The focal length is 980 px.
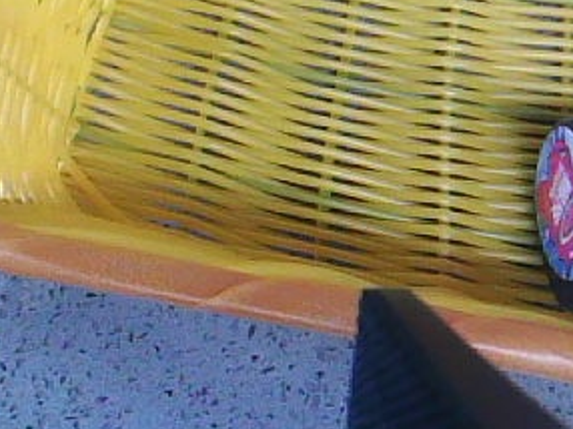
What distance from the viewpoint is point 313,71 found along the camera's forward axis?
10.62 inches

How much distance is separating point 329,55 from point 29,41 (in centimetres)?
8.5

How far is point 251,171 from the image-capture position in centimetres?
25.6

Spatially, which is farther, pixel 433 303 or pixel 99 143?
pixel 99 143

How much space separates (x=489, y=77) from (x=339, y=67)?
1.59 inches

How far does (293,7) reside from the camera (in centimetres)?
27.6

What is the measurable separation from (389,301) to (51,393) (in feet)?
0.49

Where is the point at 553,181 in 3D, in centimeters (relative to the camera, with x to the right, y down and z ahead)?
(6.2, -0.8, 23.9)

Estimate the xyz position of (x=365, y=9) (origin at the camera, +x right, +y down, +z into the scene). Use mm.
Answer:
(22, -58, 277)

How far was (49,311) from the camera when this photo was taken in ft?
0.81

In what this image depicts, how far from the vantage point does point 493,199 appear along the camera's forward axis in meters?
0.26

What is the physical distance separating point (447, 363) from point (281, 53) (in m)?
0.18

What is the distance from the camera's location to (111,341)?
9.71 inches

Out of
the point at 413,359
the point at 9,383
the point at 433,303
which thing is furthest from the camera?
the point at 9,383

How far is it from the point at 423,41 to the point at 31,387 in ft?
0.46

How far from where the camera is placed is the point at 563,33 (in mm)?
278

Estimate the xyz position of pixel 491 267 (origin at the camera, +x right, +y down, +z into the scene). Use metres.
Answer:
(0.050, 0.012, 0.249)

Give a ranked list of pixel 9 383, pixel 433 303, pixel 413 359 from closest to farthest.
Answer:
1. pixel 413 359
2. pixel 433 303
3. pixel 9 383

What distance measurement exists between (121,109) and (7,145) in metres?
0.04

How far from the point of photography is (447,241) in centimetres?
25.2

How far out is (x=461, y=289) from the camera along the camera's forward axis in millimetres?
245

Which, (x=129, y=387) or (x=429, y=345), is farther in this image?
(x=129, y=387)

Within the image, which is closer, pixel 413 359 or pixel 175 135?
pixel 413 359
